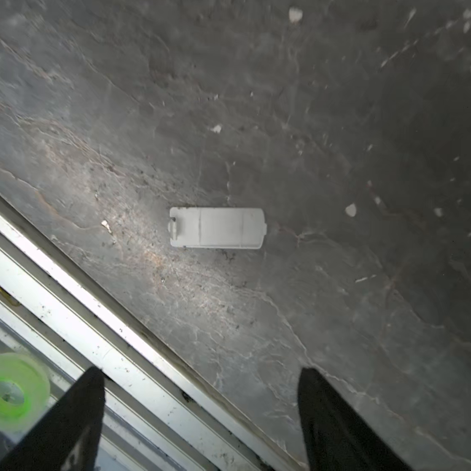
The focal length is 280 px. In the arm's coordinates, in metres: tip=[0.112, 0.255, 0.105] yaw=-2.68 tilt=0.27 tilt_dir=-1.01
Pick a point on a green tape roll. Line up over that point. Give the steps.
Green tape roll: at (8, 389)
Going straight down, the gripper lands at: (204, 268)
Error right in the image ≈ -0.141 m
Error up in the image ≈ -0.084 m
Image right, in the arm's axes = (cos(yaw), sin(yaw)) = (cos(-2.68), sin(-2.68)) = (-0.895, -0.445)
Image up, in the arm's axes = (-sin(yaw), cos(yaw)) = (0.445, -0.895)
Move = error right × image right + error up × image up = -0.141 × (-0.895, -0.445) + (-0.084) × (0.445, -0.895) = (0.089, 0.138) m
New position = tip + move = (0.112, 0.255) + (0.089, 0.138) = (0.201, 0.393) m
Length of the move = √(0.089² + 0.138²) = 0.164 m
Lined up before moving (within 0.02 m)? 0.164 ≥ 0.02, so no
